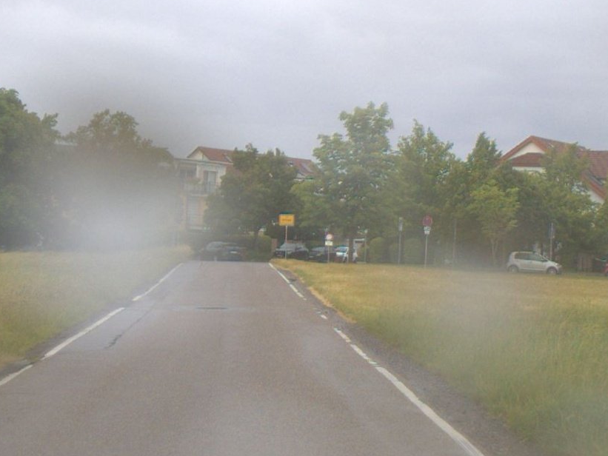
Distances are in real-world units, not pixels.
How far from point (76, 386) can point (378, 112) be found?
63.3 meters

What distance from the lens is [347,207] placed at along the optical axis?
7632 centimetres

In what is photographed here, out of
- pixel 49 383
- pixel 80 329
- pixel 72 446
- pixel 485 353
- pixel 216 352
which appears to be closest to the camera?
pixel 72 446

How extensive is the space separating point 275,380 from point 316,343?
5.20 m

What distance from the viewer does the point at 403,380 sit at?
14017mm

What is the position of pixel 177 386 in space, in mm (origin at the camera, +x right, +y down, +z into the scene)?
(-1358, 1613, 12731)

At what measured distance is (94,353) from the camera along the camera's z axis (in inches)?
644

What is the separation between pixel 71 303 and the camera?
847 inches

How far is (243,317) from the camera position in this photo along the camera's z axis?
79.5 feet

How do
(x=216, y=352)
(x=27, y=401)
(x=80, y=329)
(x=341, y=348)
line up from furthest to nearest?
(x=80, y=329)
(x=341, y=348)
(x=216, y=352)
(x=27, y=401)

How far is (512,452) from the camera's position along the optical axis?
30.9 feet

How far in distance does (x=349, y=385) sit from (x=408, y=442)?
379cm

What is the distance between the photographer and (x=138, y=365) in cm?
1488

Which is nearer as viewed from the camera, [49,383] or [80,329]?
[49,383]

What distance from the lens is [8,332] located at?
1724cm

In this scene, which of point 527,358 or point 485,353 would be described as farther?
point 485,353

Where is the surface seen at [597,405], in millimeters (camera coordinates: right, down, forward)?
(2357, 1360, 9692)

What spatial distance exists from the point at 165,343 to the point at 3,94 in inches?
2436

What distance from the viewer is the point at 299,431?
32.2 feet

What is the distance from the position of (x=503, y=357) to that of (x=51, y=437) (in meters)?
6.49

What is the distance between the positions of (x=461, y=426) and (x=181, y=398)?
2.82 meters

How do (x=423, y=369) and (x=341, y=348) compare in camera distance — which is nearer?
(x=423, y=369)

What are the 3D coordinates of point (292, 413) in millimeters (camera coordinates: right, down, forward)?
(-107, 1608, 10840)
